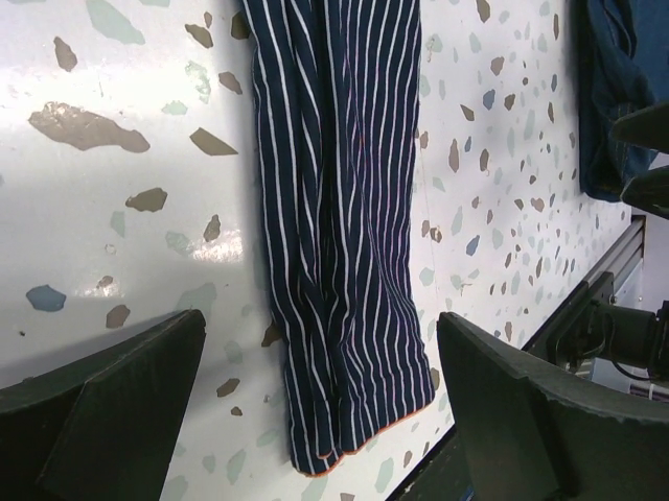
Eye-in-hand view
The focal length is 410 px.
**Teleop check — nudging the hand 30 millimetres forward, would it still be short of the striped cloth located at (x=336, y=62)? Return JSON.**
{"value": true}

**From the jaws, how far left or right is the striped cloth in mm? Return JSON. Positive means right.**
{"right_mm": 7}

